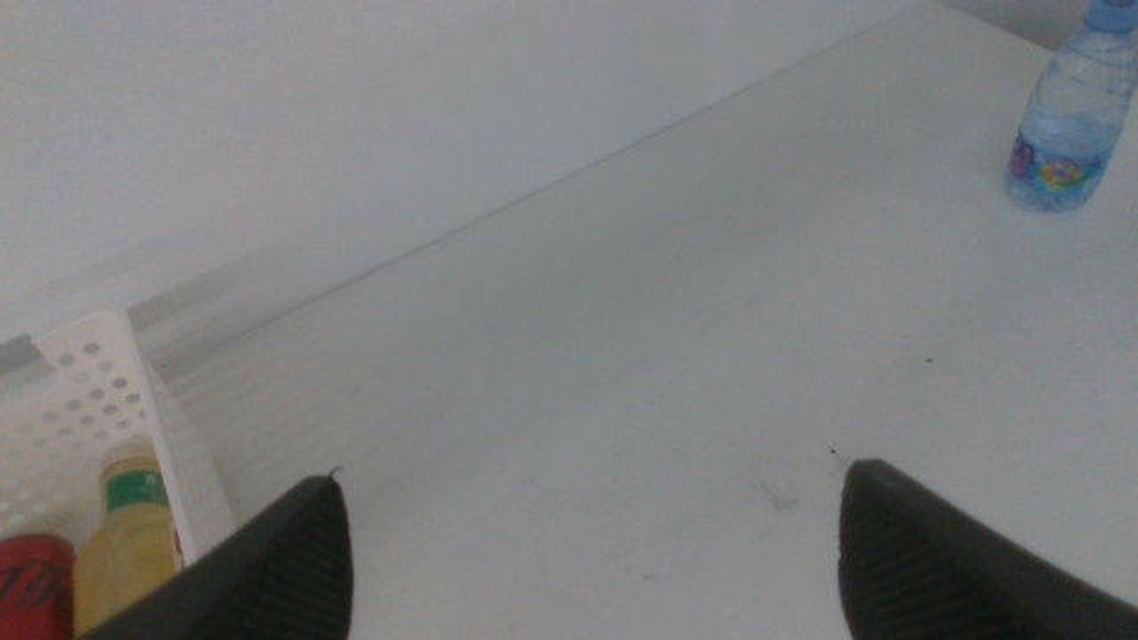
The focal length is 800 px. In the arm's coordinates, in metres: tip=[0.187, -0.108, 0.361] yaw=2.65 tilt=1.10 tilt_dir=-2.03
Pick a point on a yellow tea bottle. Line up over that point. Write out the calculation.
Yellow tea bottle: pixel (121, 543)
Going straight down, the gripper lands: below the picture
Gap right in the picture ≈ -0.284 m
Gap up in the picture ≈ 0.162 m
Picture right, in the arm's axes = (cos(yaw), sin(yaw)) = (cos(2.65), sin(2.65)) = (-0.882, 0.472)
Picture up, in the arm's axes = (-sin(yaw), cos(yaw)) = (-0.472, -0.882)
Move = gap right × picture right + gap up × picture up = -0.284 × (-0.882, 0.472) + 0.162 × (-0.472, -0.882) = (0.174, -0.277) m
Goal = tip + move = (0.187, -0.108) + (0.174, -0.277) = (0.361, -0.385) m
Length of the move = √(0.174² + (-0.277)²) = 0.327 m
Lined up already (within 0.02 m)? 0.327 ≥ 0.02, so no
